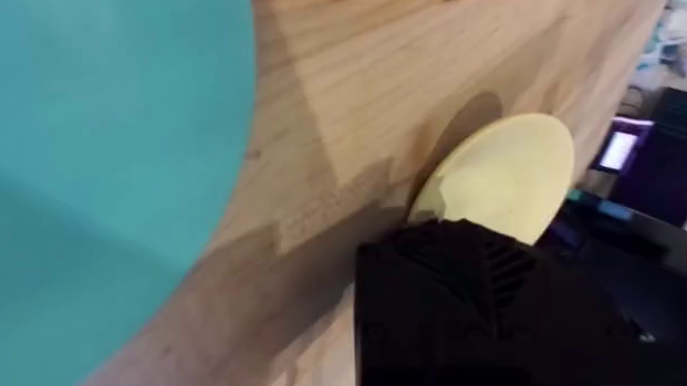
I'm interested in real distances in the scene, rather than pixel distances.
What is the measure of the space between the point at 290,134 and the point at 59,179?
5.6 cm

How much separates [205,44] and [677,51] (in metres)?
2.360

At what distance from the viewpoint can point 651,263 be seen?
6.164 ft

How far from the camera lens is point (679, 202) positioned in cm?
191.5

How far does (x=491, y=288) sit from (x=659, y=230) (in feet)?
7.892

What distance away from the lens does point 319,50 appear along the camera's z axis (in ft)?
0.346

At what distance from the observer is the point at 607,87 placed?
1.832 feet

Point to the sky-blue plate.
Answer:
[105,160]

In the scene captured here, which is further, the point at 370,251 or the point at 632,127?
the point at 632,127

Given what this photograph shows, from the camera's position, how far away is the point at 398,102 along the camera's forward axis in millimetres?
146

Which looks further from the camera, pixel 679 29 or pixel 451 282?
pixel 679 29

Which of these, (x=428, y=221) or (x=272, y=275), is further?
(x=428, y=221)

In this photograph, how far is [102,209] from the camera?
70 mm

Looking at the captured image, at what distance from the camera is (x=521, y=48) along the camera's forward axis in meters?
0.223

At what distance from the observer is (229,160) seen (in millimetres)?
85

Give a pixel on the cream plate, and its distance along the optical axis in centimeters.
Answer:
[505, 173], 20.1 centimeters

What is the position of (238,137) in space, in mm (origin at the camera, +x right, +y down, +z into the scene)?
(-22, -12, 84)

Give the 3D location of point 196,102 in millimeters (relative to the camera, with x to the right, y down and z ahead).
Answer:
(-27, -17, 75)

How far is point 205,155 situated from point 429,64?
10.3cm
